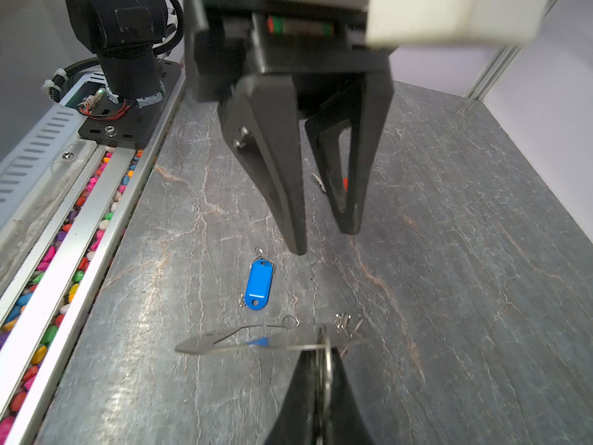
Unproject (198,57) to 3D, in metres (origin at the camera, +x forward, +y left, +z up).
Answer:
(0.105, 0.040, 0.064)

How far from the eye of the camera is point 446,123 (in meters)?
0.526

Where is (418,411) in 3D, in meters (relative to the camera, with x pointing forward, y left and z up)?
(0.221, -0.111, -0.159)

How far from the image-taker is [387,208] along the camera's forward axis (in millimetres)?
351

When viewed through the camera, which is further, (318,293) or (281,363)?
(318,293)

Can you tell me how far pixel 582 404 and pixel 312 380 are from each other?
0.372 meters

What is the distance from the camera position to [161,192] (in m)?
0.302

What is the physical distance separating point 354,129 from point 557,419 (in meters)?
0.345

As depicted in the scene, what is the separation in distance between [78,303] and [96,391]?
0.238ft

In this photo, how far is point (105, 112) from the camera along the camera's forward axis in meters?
0.342

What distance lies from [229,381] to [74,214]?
226 millimetres

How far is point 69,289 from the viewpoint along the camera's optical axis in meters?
0.241

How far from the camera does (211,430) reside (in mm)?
196

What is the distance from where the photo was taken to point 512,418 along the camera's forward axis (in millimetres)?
230

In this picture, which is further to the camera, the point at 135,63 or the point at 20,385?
the point at 135,63

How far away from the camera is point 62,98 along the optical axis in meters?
0.355

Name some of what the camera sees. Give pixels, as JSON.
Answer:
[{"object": "keyring", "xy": [259, 284]}]

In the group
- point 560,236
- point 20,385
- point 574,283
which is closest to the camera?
point 20,385
